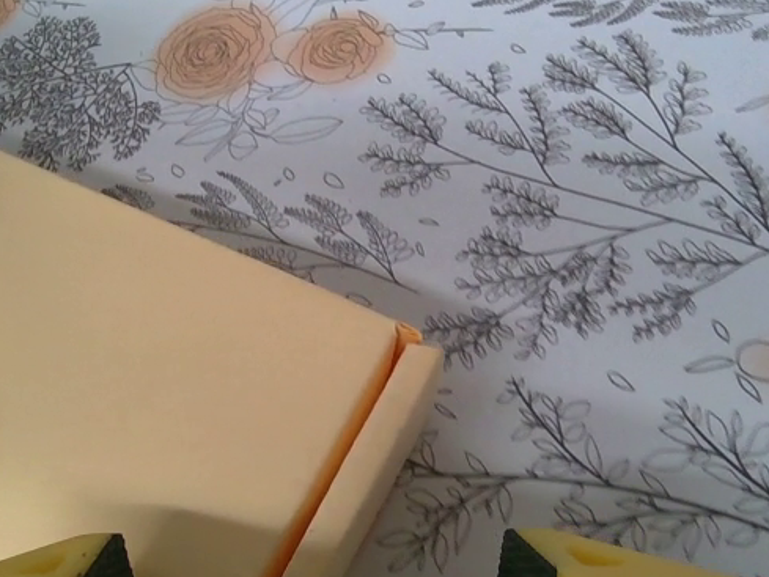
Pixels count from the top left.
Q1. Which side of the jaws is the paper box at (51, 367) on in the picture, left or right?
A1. Left

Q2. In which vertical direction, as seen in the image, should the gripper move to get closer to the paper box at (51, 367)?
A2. Up

